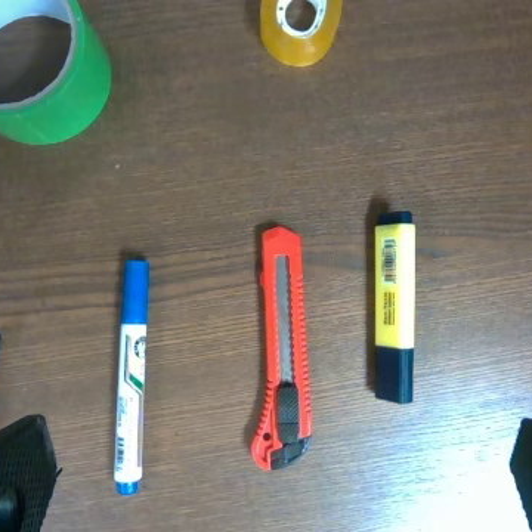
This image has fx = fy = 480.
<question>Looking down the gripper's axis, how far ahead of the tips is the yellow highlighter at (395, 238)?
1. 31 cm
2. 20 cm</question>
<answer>2</answer>
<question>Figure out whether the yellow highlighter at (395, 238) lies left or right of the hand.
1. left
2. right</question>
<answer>2</answer>
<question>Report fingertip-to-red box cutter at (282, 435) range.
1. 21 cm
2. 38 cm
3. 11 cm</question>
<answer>1</answer>
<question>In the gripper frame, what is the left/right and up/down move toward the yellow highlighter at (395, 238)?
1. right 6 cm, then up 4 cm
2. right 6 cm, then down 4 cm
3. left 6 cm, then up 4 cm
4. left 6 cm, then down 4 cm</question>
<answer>2</answer>
